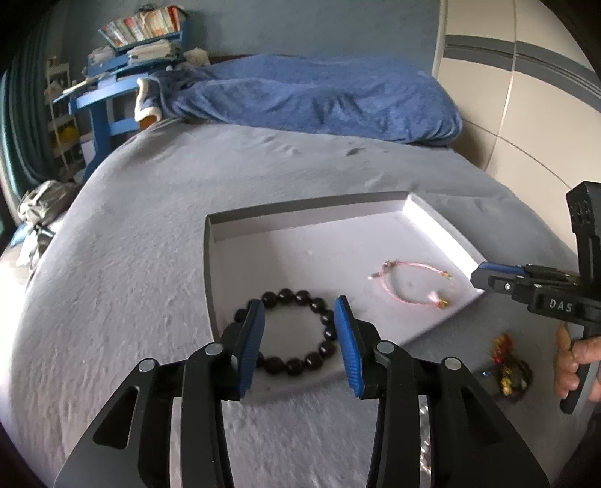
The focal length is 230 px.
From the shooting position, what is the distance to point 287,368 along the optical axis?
149 mm

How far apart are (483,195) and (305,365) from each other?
0.67 metres

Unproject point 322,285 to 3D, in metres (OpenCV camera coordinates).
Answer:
(0.021, 0.036, 0.223)

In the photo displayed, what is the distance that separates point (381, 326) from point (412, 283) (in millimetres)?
70

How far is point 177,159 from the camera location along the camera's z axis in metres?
0.44

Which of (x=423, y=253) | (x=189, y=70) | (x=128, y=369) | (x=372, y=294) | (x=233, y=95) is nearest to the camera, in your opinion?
(x=128, y=369)

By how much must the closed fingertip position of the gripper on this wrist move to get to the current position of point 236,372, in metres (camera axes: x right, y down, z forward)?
(-0.021, 0.007, -0.062)

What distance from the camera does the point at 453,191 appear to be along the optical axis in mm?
472

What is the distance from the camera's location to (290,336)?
179 millimetres

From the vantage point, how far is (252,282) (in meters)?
0.22

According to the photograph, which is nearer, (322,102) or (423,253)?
(423,253)

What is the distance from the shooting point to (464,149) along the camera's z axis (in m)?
1.25

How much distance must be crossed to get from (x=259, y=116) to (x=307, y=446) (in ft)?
2.94

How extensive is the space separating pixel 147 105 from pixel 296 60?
69.3 cm

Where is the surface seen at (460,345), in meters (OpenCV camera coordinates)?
(0.158, 0.096, 0.173)

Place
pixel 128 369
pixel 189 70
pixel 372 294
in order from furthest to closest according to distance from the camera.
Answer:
pixel 189 70
pixel 372 294
pixel 128 369

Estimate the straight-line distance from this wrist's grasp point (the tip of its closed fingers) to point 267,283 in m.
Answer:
0.09

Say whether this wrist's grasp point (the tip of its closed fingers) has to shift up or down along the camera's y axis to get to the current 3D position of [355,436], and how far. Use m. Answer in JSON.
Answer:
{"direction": "down", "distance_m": 0.096}

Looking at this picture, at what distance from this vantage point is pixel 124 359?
0.445ft

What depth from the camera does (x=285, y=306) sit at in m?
0.20

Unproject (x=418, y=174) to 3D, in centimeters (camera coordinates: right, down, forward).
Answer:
(30.1, -18.8, 51.5)

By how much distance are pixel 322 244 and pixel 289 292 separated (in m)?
0.09

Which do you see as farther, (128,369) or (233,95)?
(233,95)

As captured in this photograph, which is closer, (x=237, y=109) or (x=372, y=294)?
(x=372, y=294)

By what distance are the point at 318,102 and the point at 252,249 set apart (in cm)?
75.2

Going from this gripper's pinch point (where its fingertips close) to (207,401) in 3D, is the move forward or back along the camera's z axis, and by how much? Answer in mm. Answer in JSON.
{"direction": "back", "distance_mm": 80}

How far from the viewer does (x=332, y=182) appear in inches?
16.03
